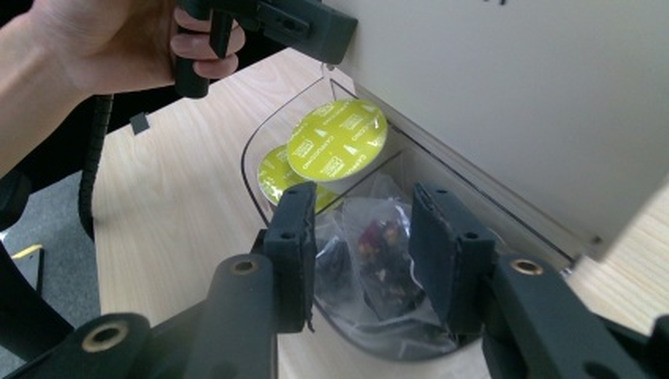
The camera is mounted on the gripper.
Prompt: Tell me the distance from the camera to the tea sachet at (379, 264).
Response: 5.8 in.

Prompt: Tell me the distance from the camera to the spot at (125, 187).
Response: 14.4 in.

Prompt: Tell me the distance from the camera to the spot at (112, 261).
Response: 11.9 in.

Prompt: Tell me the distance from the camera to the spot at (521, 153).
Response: 4.3 in.

